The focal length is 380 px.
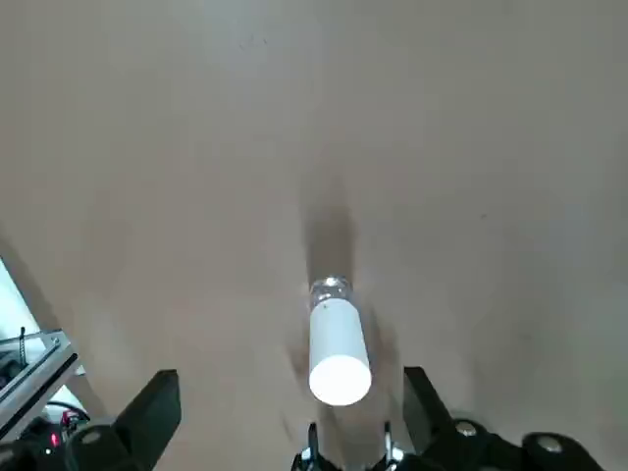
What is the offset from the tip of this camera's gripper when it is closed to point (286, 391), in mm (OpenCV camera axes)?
(-36, 180, 421)

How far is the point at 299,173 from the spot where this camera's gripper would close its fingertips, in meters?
0.341

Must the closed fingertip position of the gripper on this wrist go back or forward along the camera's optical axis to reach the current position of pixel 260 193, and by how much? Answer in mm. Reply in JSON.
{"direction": "forward", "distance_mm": 322}

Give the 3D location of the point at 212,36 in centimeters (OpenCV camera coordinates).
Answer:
(-11.4, -22.3, 41.9)

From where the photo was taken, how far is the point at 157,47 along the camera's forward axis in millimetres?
422

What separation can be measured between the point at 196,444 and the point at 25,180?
463 mm

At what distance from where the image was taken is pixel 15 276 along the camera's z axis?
1.674 ft

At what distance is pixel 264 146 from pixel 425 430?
15.63 inches

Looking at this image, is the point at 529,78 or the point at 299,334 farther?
the point at 299,334

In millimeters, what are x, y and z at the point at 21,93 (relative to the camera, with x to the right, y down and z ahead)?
(-340, -166, 436)

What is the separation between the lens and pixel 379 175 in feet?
1.548

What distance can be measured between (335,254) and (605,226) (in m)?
0.360

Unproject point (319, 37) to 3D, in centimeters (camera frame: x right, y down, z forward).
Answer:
(0.5, -22.2, 42.1)

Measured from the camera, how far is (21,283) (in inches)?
20.22

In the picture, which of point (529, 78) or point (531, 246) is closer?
point (529, 78)

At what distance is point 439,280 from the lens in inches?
20.44

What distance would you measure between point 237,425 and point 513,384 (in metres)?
0.433

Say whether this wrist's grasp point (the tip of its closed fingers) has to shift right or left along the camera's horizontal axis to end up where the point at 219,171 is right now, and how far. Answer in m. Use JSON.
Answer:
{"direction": "left", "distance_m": 0.110}

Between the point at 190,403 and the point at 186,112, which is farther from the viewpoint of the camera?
the point at 190,403

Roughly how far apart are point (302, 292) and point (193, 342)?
17.7 centimetres

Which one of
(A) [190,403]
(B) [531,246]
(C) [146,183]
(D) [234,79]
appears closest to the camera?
(D) [234,79]

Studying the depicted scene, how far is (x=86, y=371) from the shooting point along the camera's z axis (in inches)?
22.13

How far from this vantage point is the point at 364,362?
0.367 metres

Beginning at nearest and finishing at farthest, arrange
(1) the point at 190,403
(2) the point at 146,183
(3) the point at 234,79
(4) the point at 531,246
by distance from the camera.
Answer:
(3) the point at 234,79
(2) the point at 146,183
(4) the point at 531,246
(1) the point at 190,403

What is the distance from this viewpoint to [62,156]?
0.459m

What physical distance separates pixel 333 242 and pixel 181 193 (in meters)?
0.203

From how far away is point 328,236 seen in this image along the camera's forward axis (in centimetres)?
49.7
